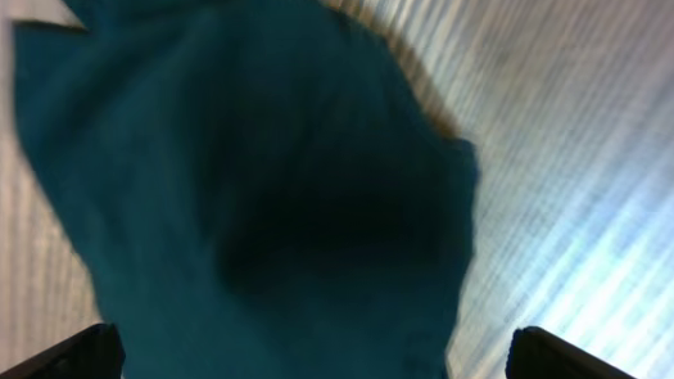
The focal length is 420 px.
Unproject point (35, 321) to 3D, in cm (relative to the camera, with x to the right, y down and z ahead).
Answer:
(-15.6, 6.8, 20.4)

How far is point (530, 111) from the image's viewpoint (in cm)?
13.9

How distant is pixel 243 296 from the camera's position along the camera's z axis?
0.580 ft

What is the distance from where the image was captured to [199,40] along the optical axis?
0.149 m

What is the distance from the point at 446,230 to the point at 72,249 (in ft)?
0.550

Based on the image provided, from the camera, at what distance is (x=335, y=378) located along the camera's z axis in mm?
181

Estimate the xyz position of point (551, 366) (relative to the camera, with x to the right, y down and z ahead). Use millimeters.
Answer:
(41, 34, 80)

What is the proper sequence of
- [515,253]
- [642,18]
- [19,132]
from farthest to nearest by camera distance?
[19,132], [515,253], [642,18]

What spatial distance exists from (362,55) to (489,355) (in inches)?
4.89

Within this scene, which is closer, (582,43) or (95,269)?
(582,43)

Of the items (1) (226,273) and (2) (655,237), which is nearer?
(2) (655,237)

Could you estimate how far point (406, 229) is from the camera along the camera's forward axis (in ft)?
0.515

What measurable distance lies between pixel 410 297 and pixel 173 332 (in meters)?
0.111

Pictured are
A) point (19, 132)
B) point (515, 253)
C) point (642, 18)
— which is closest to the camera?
point (642, 18)

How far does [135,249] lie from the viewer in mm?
181

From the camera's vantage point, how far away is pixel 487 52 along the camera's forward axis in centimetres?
13.6

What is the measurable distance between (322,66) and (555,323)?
0.127 meters

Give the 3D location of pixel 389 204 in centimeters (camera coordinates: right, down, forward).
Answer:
(1.9, 0.6, 15.5)

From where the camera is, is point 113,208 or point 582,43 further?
point 113,208

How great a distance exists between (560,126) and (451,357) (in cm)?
9.7

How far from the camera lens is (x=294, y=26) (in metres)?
0.142

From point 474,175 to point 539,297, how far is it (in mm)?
53

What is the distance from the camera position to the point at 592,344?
15.8 cm
